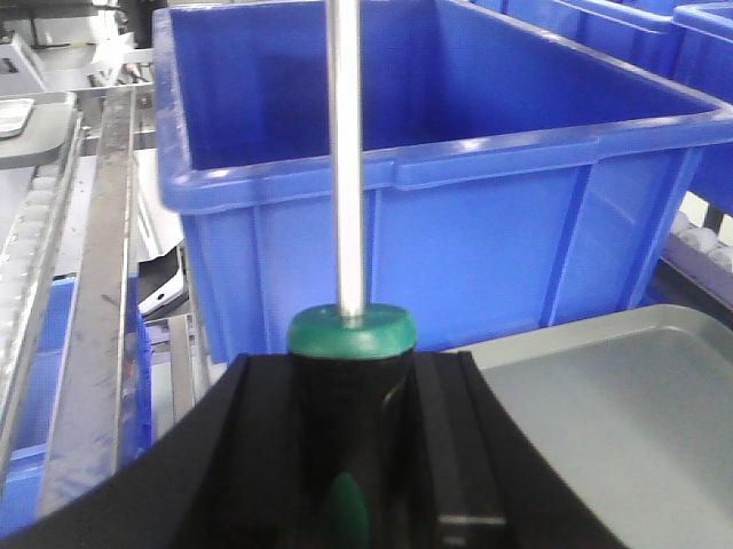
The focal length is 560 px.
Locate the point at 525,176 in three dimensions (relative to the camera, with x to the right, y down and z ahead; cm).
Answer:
(10.3, -4.5, 33.8)

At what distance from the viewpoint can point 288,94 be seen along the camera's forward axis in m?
0.723

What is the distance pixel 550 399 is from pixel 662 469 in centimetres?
7.3

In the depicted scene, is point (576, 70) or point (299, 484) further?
point (576, 70)

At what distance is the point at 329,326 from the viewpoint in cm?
10.3

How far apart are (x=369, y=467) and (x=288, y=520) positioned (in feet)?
0.094

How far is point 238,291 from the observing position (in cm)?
32.4

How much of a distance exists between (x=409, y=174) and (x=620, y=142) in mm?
132

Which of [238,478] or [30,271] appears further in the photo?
[30,271]

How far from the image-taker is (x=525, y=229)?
1.191 ft

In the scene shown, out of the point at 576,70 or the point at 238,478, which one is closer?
the point at 238,478

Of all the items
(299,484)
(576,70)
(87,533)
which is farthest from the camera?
(576,70)

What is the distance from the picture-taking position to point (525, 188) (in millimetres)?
343

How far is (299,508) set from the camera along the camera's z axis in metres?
0.080

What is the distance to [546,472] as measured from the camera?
79mm

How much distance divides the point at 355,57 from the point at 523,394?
12.76 inches

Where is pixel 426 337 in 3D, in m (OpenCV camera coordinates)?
(0.051, 0.061, 0.394)

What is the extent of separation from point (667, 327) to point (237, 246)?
0.330 meters

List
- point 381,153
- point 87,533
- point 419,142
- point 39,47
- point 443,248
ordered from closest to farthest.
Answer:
point 87,533 < point 381,153 < point 443,248 < point 419,142 < point 39,47

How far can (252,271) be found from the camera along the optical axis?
31.9 centimetres

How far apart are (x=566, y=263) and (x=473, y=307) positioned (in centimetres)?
6.9

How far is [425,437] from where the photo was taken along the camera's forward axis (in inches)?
3.46

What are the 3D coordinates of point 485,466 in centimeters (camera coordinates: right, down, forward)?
(1.9, 3.1, 8.0)
